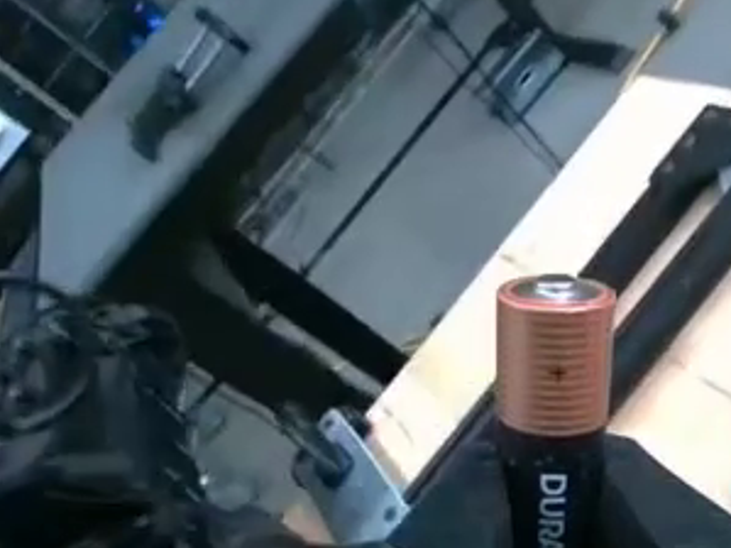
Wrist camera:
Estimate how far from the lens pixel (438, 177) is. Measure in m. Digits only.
2.545
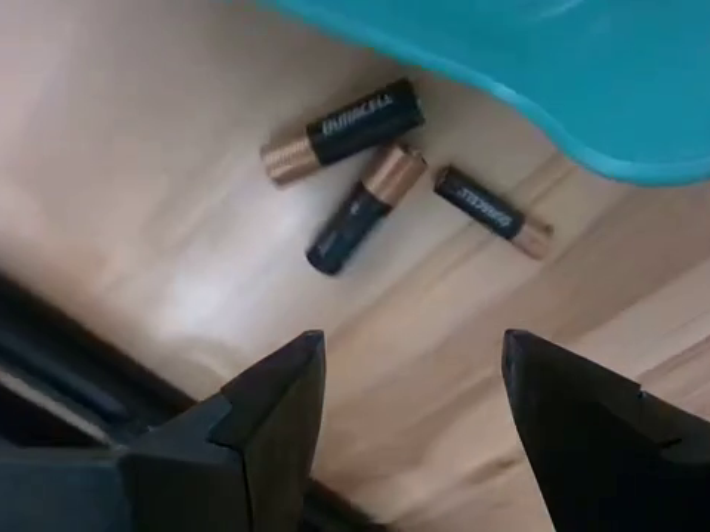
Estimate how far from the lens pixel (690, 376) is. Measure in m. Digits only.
0.187
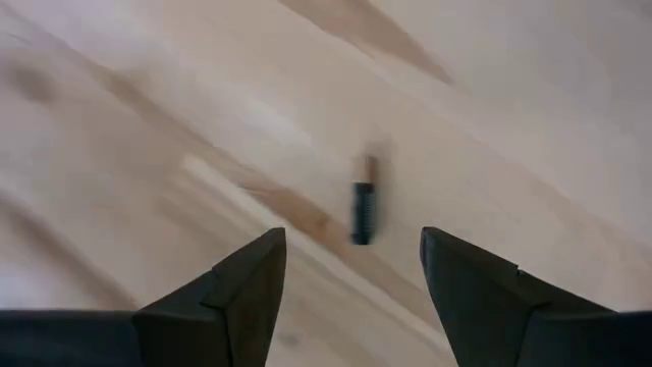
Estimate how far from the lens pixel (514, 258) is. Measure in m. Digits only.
0.163
